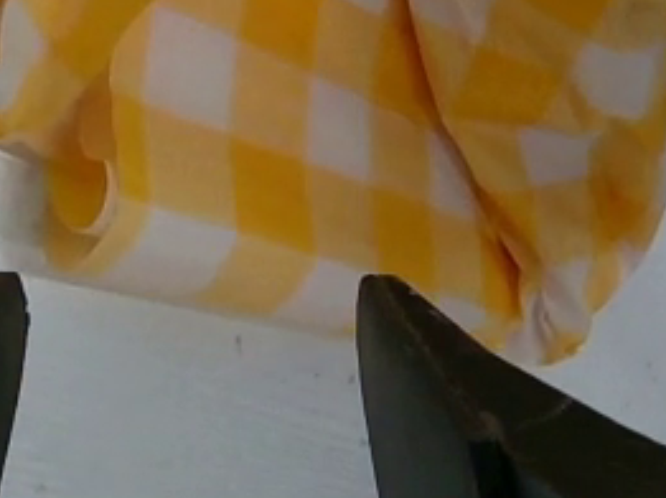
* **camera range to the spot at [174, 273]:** 22.2cm
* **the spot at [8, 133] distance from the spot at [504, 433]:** 14.7cm
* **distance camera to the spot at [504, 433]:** 8.8cm
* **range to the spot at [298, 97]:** 25.9cm
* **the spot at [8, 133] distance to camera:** 20.3cm
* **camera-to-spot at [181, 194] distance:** 22.3cm
